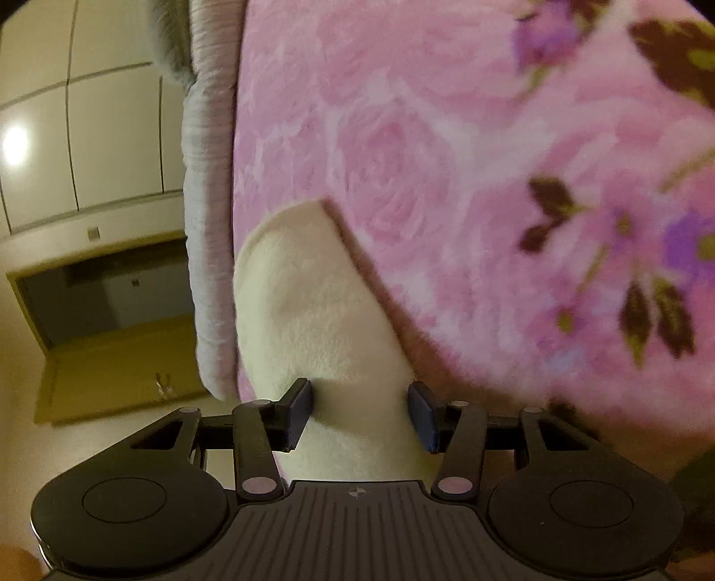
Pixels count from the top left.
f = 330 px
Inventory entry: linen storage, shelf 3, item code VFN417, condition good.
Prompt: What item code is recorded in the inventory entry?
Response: The recorded item code is VFN417.

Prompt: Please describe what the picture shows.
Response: The picture shows a black two-fingered gripper at a cream cloth beside a pink floral fabric, with pale cabinet-like panels in the background.

Prompt: How far away does the point at (x=250, y=193) sit from the point where this was shot? No need to be exact.
Response: 55 centimeters.

Prompt: The point at (x=250, y=193) and the pink blanket at (x=492, y=179): distance? No need to be exact.
Response: 51 centimeters.

Prompt: Relative to the point at (x=365, y=116), how far back does the point at (x=107, y=279) sit? No need to be exact.
Response: 240 centimeters.

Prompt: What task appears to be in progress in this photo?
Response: The gripper appears to be handling a piece of cream cloth.

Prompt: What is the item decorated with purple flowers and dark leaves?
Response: It is a piece of printed fabric that resembles a blanket or bedspread.

Prompt: The pink blanket at (x=492, y=179) is less than 6 centimeters from camera, true? Answer yes or no.
Response: No.

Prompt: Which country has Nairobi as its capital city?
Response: Nairobi is the capital city of Kenya.

